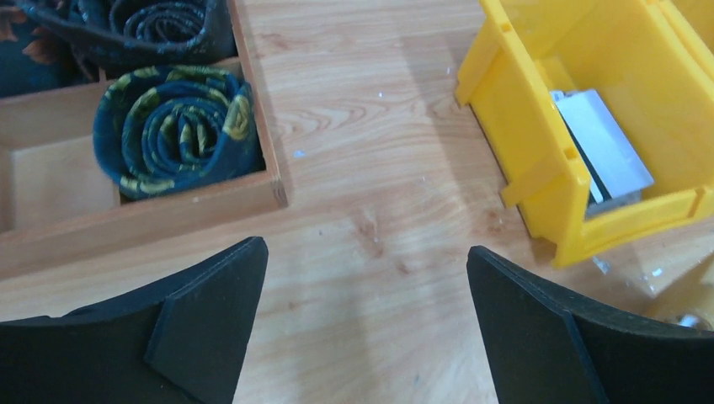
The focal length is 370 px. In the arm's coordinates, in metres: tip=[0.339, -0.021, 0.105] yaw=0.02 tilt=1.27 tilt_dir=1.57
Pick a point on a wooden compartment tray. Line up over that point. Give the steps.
Wooden compartment tray: pixel (45, 214)
Going straight down, the gripper lands at: (353, 290)
Gap right in the picture ~ -0.201 m
Gap up in the picture ~ 0.041 m
Picture right, in the arm's axes = (cos(yaw), sin(yaw)) = (cos(0.02), sin(0.02)) = (1.000, 0.020)
Picture up, in the arm's axes = (-sin(yaw), cos(yaw)) = (-0.020, 1.000)
Move = gap right * picture right + gap up * picture up = -0.201 * (1.000, 0.020) + 0.041 * (-0.020, 1.000) = (-0.202, 0.037) m
Goal = tip + move = (0.339, -0.021) + (-0.202, 0.037) = (0.137, 0.016) m
Distance to move = sqrt((-0.202)**2 + 0.037**2) = 0.205 m
Lined up before the move (within 0.02 m)? 0.205 >= 0.02, so no
